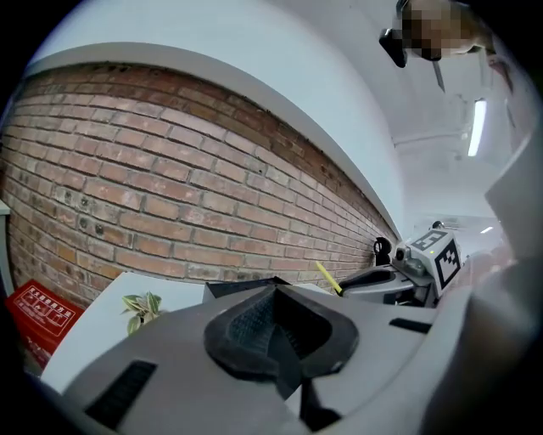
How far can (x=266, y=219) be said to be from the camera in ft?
1.613

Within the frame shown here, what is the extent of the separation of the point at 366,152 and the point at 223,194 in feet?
3.116

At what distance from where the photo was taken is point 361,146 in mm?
653

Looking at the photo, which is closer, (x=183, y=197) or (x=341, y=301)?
(x=341, y=301)

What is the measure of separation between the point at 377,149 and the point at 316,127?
926 mm

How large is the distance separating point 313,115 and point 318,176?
301 mm

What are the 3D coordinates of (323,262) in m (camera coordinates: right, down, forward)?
(0.298, 0.254, 0.695)

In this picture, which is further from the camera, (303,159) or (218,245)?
(303,159)

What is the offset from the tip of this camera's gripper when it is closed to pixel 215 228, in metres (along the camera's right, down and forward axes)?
(-0.194, -0.022, 0.283)

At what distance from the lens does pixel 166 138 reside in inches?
11.53

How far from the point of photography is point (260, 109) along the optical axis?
447 millimetres

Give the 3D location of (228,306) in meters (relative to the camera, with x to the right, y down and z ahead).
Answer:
(-0.029, 0.057, 0.072)

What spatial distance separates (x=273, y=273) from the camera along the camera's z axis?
1.700 ft

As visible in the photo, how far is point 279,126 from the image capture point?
0.499 metres

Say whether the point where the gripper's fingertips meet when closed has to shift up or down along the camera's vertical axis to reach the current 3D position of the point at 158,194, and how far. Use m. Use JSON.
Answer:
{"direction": "up", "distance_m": 0.123}

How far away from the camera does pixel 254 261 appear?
471 millimetres

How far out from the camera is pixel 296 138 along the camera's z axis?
21.73 inches

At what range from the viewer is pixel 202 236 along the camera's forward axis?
1.225 feet

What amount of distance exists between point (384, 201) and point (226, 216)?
52.55 inches

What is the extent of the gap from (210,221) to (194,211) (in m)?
0.060

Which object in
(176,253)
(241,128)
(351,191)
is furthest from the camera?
(351,191)

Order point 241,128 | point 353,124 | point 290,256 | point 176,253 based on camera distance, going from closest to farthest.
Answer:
point 176,253, point 241,128, point 290,256, point 353,124

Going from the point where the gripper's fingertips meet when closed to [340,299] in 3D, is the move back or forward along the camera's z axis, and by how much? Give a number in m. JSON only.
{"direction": "back", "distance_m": 0.038}

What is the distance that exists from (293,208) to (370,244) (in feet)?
3.687

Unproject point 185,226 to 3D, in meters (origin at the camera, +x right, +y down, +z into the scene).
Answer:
(-0.265, 0.024, 0.345)

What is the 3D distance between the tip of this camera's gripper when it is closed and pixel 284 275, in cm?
48.8

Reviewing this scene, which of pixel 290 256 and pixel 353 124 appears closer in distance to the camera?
pixel 290 256
